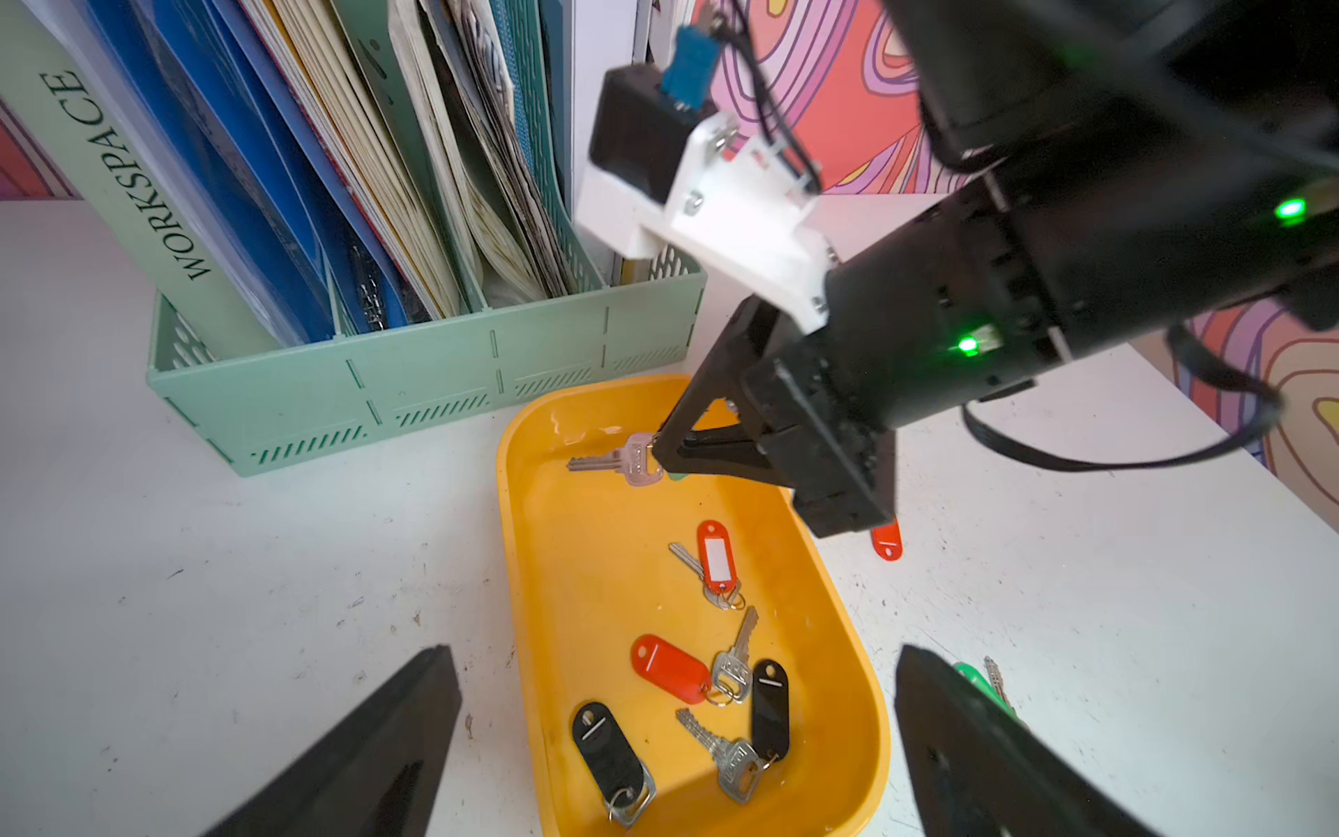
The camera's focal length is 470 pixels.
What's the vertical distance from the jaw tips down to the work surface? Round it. The tips are 8in up.
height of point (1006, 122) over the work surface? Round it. It's 11in up.
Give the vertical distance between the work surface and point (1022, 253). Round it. Its height is 10in.
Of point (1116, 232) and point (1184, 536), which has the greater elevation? It's point (1116, 232).
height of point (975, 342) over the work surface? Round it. Its height is 9in.
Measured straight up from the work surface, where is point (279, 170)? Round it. It's 6in up.
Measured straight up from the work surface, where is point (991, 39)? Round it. Its height is 11in.
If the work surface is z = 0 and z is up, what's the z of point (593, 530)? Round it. It's 0in up.
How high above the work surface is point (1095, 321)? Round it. Its height is 10in.
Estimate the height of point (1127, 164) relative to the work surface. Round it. It's 11in up.
